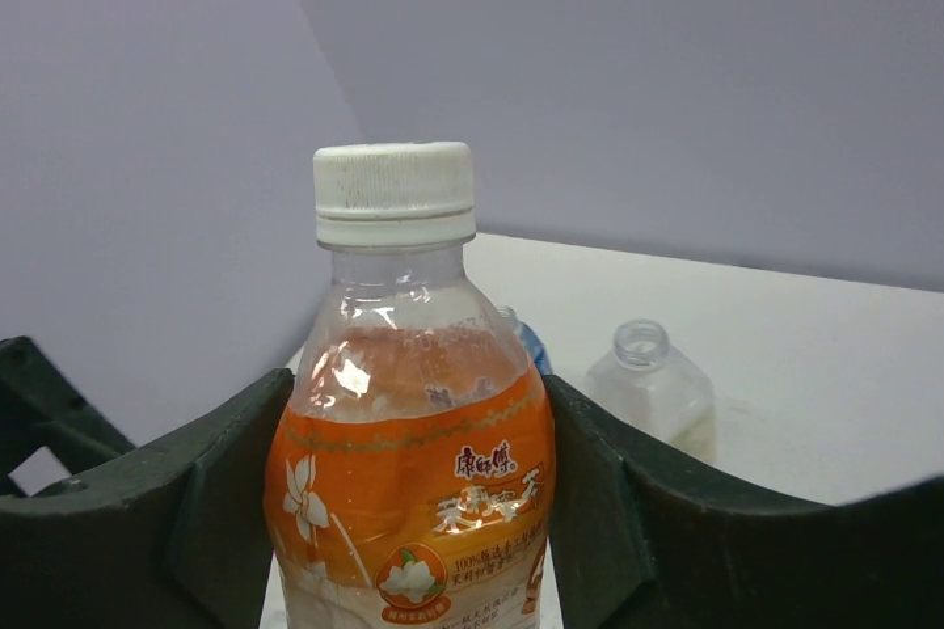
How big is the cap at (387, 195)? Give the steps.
Physical span ~ 2.9 cm
Endpoints: (316, 199), (472, 191)
Span in pixels = sqrt((472 - 316)**2 + (199 - 191)**2) = 156 px
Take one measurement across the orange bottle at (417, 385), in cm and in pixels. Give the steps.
Physical span ~ 4.9 cm
Endpoints: (295, 385), (542, 385)
Span in pixels = 542 - 295 = 247 px
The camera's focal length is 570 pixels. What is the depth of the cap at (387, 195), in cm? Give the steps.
Depth = focal length * physical span / span in pixels = 570 * 2.9 / 156 = 10.6 cm
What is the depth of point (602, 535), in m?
0.09
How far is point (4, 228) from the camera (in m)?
0.56
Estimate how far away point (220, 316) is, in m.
0.78
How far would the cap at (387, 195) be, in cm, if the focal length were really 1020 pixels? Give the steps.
Depth = focal length * physical span / span in pixels = 1020 * 2.9 / 156 = 19.0 cm
